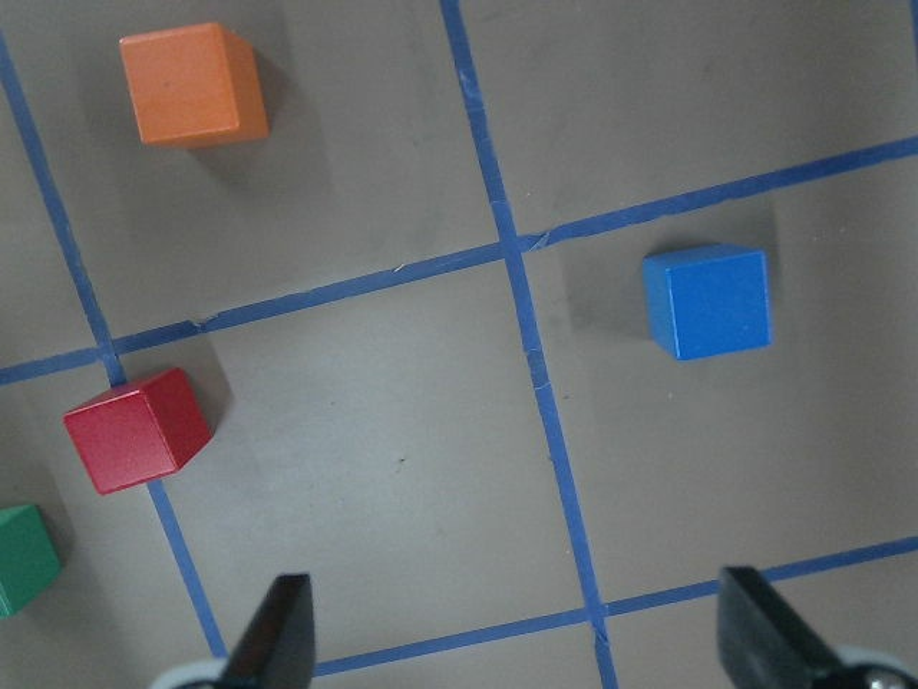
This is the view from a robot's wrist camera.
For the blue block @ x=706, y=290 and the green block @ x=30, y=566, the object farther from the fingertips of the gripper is the green block.
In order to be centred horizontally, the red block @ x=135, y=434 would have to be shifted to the right.
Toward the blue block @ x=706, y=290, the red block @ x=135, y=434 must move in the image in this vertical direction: up.
